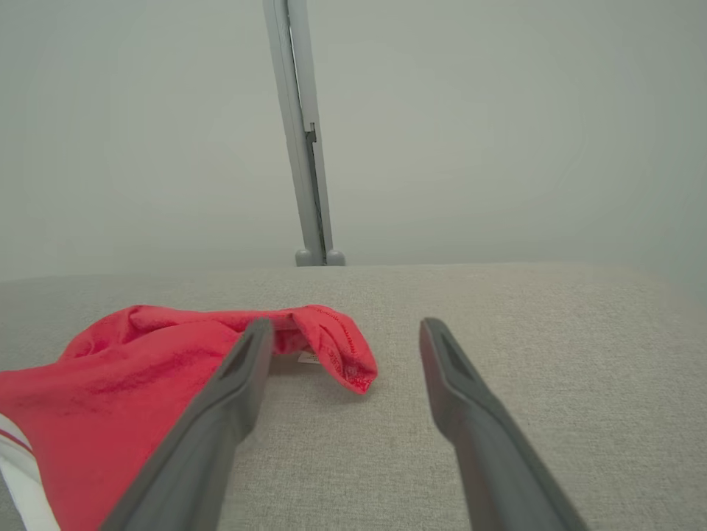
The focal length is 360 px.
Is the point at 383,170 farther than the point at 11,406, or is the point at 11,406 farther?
the point at 383,170

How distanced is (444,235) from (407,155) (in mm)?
188

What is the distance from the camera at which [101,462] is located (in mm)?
198

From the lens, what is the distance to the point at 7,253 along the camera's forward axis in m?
0.935

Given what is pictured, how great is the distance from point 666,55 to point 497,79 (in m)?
0.259

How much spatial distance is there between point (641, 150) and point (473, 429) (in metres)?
0.804

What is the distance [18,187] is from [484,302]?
1.071 meters

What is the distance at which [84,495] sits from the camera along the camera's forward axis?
0.617 feet

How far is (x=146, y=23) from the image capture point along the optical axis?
0.655m

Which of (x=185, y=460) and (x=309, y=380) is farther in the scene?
(x=309, y=380)

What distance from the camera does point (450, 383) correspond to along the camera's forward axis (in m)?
0.080

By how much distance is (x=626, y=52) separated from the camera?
600 millimetres

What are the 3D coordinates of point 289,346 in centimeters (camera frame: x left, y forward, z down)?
(5.2, 28.2, 6.5)

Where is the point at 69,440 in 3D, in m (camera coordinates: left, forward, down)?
(0.180, 0.209, 0.110)

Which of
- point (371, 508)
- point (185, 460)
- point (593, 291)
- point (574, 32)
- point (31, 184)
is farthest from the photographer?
point (31, 184)

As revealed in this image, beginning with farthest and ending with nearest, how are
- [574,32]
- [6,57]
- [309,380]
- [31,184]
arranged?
[31,184] > [6,57] > [574,32] > [309,380]

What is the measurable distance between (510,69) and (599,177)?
0.262 meters

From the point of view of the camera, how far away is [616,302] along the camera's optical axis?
39.4cm

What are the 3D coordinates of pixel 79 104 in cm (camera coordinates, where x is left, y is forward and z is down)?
(56.4, 73.2, -33.1)

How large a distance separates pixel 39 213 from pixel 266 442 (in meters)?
0.982

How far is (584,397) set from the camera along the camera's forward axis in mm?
277

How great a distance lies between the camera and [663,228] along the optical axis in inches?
28.57

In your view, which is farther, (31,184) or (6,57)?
(31,184)
